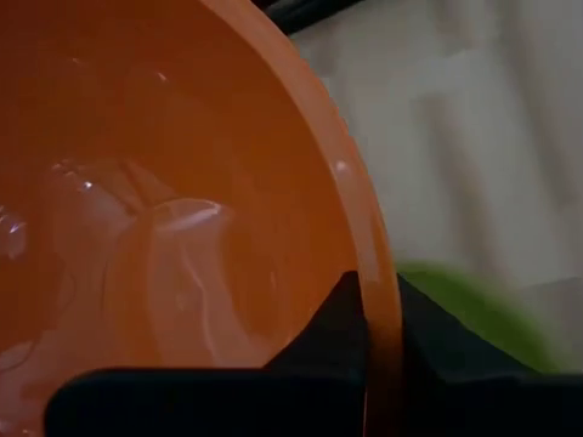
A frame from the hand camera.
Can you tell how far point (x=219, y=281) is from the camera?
14.4 cm
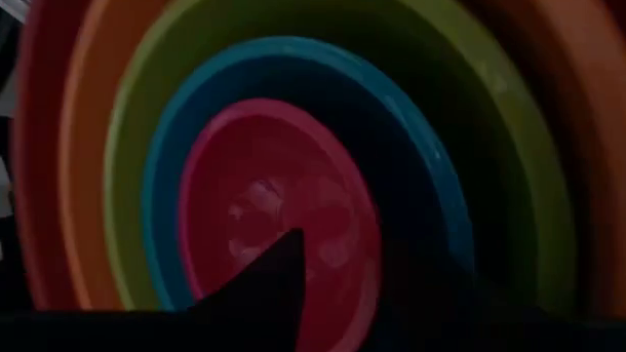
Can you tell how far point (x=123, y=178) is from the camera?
17.0 cm
